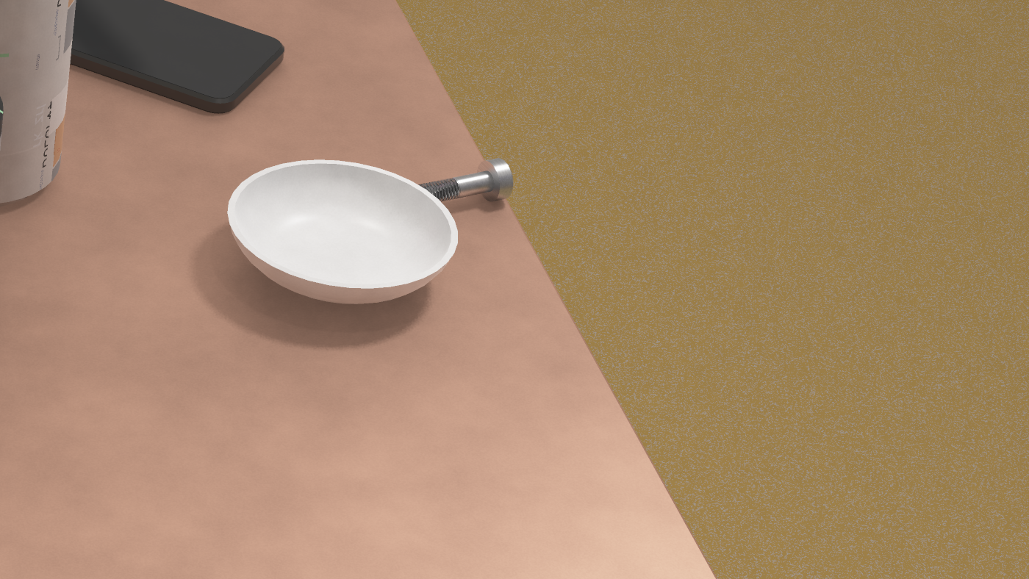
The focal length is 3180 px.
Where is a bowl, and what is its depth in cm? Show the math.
Position in the image: (342, 230)
Endpoints: (229, 217), (456, 247)
Size in pixels = sqrt((456 - 229)**2 + (247 - 217)**2) = 229 px
Physical size ~ 9.8 cm
Depth = focal length * physical size / size in pixels = 3180 * 9.8 / 229 = 136.1 cm
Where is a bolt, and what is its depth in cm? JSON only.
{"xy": [480, 182], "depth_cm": 143.7}
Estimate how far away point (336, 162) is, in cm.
141.0
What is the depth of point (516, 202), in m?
2.964
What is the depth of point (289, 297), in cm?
135.9
